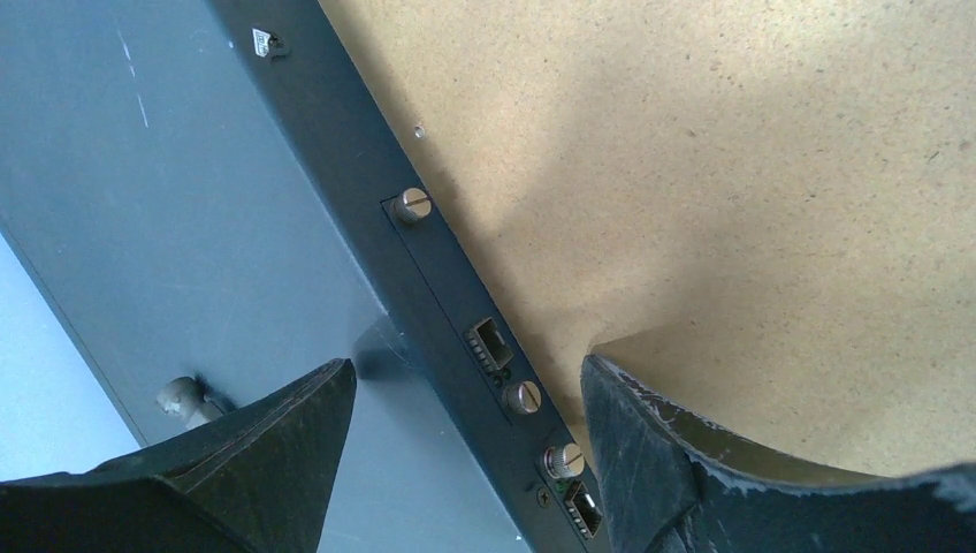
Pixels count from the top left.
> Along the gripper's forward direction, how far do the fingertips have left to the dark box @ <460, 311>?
Estimated 15 mm.
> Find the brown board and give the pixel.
<714, 173>
